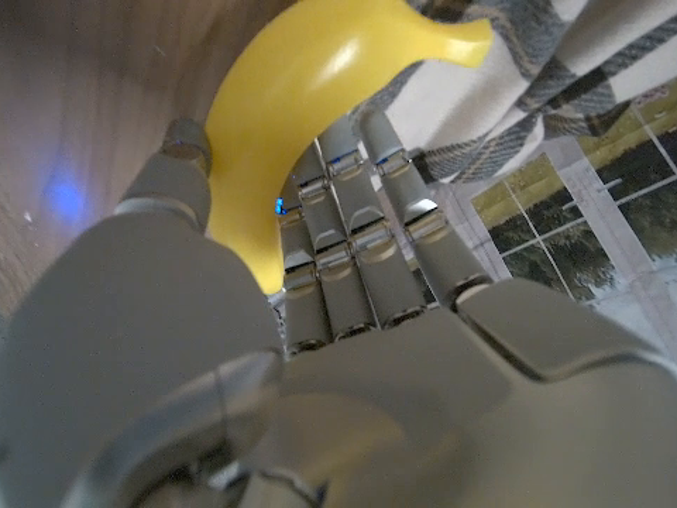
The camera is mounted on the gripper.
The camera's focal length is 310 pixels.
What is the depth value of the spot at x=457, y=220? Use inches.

Roughly 28.8 inches.

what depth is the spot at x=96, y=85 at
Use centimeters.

Around 11.4 centimeters.

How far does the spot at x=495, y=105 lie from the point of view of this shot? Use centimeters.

Around 26.7 centimeters.

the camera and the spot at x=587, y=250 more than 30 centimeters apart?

Yes.

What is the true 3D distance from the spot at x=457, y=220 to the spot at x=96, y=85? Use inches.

That's roughly 28.2 inches.

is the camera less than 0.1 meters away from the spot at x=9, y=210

No.

